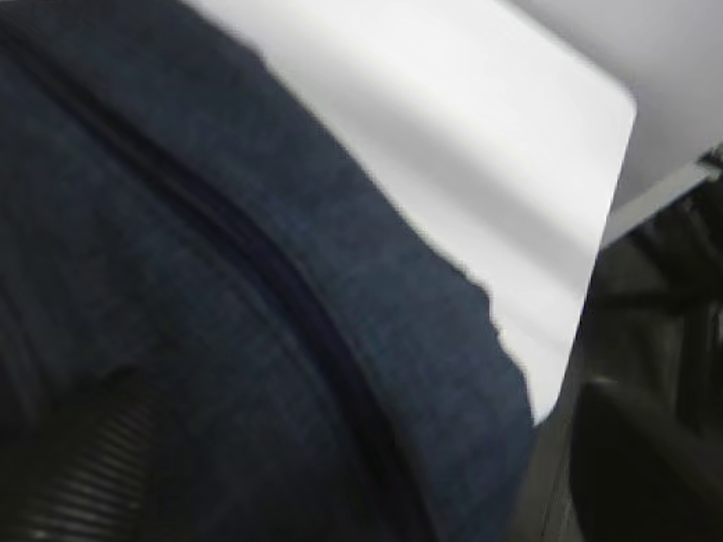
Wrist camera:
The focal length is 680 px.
sensor-to-point [679, 157] distance: 752 millimeters
proximity winner point [631, 7] vs point [70, 471]: point [70, 471]
nearest pick (point [88, 414], point [323, 96]): point [88, 414]
point [574, 191] depth estimate: 573 millimeters
depth of point [554, 131]: 608 millimeters
straight-line distance point [70, 471] to point [631, 7]: 695 millimeters
